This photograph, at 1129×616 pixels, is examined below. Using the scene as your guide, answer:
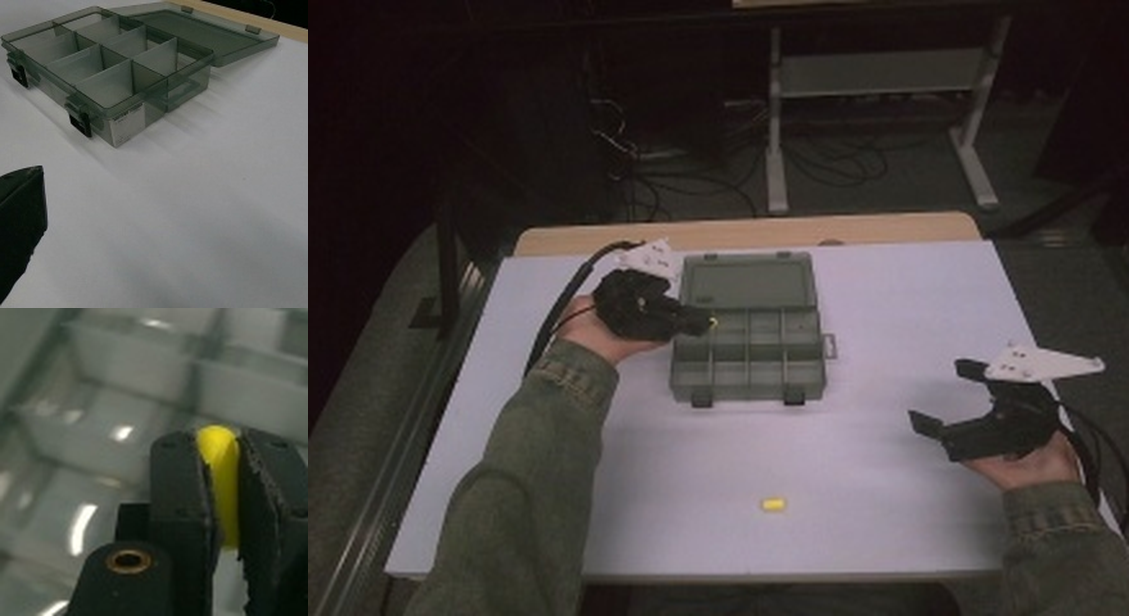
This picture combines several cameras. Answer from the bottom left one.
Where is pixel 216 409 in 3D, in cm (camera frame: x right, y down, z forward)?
(3.0, -2.5, 25.8)

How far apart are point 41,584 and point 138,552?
0.563ft

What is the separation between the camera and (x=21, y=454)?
256mm

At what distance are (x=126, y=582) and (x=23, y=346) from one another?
0.788ft

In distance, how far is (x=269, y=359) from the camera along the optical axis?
10.94 inches

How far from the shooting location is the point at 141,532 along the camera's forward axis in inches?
3.41

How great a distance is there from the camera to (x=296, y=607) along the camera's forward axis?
0.079m

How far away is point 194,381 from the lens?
244 millimetres

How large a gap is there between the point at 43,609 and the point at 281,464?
6.41 inches

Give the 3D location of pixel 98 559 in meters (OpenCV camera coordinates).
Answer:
(-0.007, 0.013, 0.072)

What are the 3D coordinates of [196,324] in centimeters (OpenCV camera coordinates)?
(2.2, -7.0, 27.5)

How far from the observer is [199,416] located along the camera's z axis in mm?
266

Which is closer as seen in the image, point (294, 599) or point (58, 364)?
point (294, 599)

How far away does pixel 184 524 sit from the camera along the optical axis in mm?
78

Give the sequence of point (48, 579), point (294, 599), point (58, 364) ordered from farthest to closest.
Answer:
point (58, 364)
point (48, 579)
point (294, 599)

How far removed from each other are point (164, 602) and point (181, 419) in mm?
207

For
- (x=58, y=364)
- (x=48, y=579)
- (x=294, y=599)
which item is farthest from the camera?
(x=58, y=364)

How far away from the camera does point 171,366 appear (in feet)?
0.800

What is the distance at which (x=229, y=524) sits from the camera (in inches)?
4.16

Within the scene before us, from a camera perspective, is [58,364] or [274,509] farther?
[58,364]

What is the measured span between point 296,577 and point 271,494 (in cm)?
1.3

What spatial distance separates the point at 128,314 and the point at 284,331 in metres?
0.084
